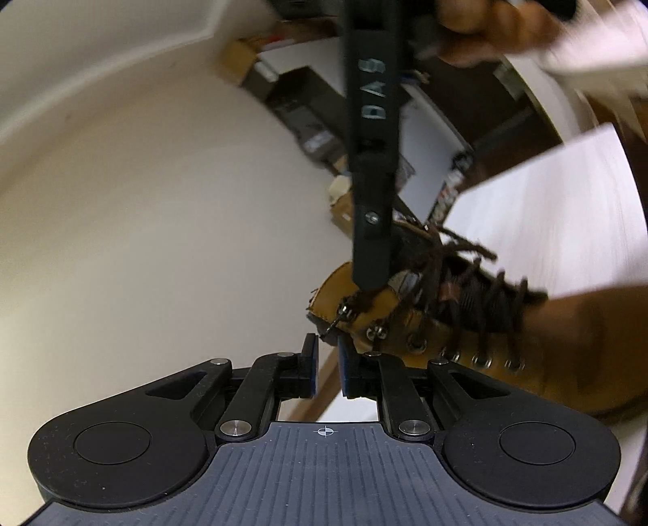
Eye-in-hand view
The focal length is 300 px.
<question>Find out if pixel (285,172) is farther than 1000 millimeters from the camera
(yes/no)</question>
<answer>yes</answer>
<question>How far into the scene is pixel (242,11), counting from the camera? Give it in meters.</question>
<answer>about 1.710 meters</answer>
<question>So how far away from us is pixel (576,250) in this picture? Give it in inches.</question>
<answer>about 9.1 inches</answer>
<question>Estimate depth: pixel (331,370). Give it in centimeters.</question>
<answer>about 190.6 centimeters</answer>
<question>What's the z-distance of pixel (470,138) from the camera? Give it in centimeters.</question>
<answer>about 299.0 centimeters</answer>
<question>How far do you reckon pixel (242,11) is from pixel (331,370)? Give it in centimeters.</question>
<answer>about 279.0 centimeters</answer>
